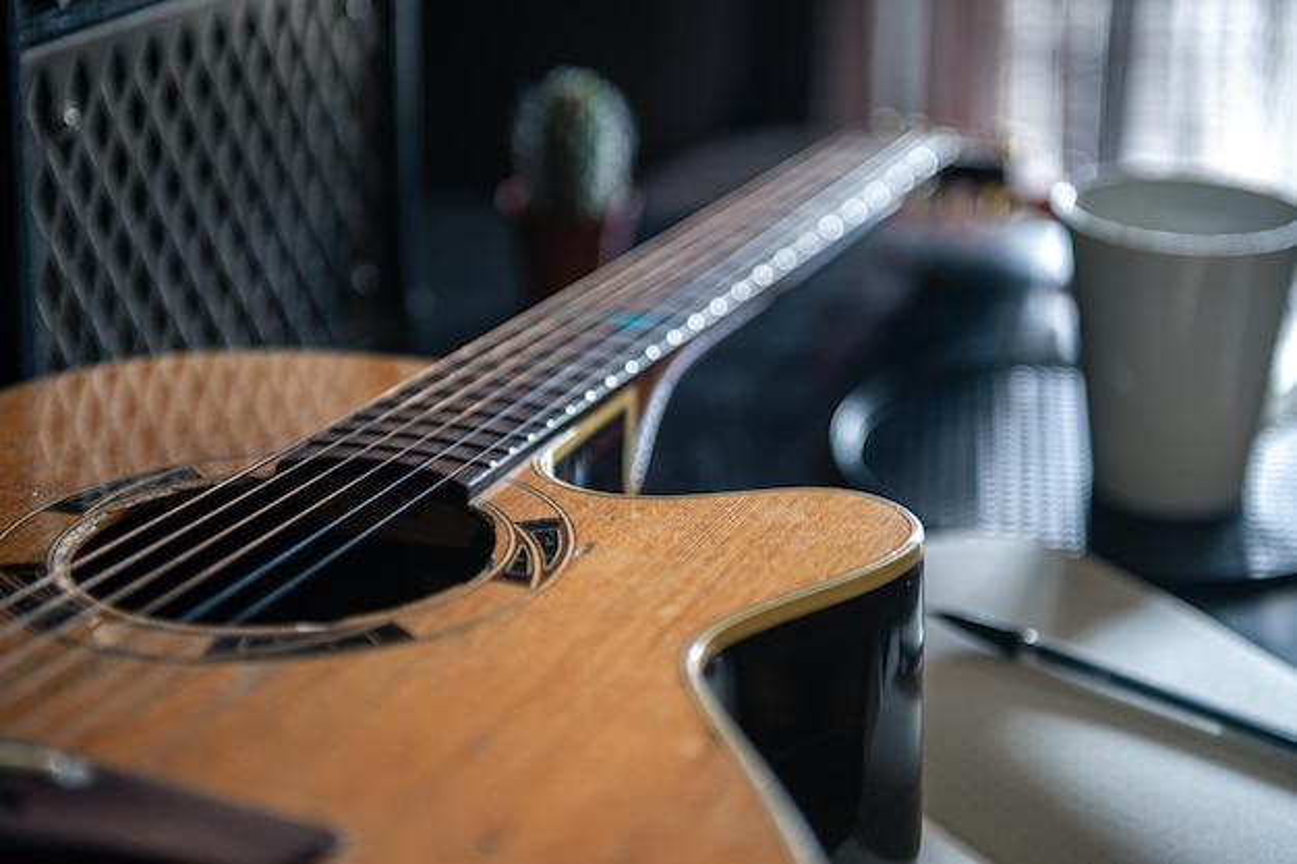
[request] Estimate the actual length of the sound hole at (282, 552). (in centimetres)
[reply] 10.0 cm
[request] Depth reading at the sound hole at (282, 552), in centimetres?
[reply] 62.4 cm
